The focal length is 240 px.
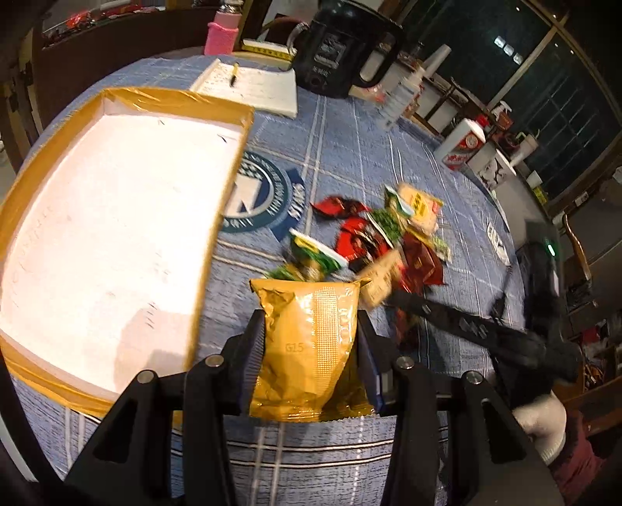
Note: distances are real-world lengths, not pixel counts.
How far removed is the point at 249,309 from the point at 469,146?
23.06 inches

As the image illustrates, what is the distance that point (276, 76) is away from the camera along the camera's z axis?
378 millimetres

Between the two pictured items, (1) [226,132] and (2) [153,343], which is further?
(1) [226,132]

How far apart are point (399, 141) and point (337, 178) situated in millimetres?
271

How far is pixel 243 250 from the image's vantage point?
198 millimetres

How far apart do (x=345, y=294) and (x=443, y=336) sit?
0.693 feet

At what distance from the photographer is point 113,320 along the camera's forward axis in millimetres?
125

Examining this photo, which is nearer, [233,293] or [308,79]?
[233,293]

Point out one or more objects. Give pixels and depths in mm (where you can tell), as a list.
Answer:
- pink bottle (221, 35)
- pen (233, 78): 326 mm
- black appliance (342, 51)
- red-and-white box (464, 143): 434 mm
- gold-rimmed white tray (97, 217)
- white bottle (404, 93): 371 mm

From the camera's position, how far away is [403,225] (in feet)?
0.846

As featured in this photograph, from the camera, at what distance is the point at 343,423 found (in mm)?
158

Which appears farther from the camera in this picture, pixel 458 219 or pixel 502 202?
pixel 502 202

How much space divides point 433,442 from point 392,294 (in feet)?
0.622

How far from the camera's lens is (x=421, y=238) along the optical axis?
0.281 m

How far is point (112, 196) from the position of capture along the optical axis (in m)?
0.163

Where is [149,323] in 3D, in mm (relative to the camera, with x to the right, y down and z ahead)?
(-112, 47, 138)

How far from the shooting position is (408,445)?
0.138 feet

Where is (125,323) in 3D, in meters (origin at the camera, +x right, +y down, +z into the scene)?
(-0.131, 0.047, 0.129)
